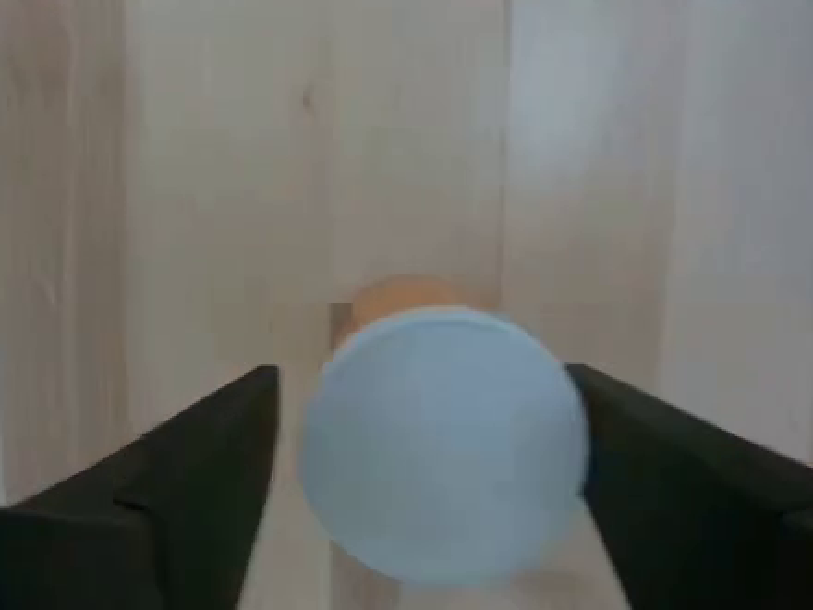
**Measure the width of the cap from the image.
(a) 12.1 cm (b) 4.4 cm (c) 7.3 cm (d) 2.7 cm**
b

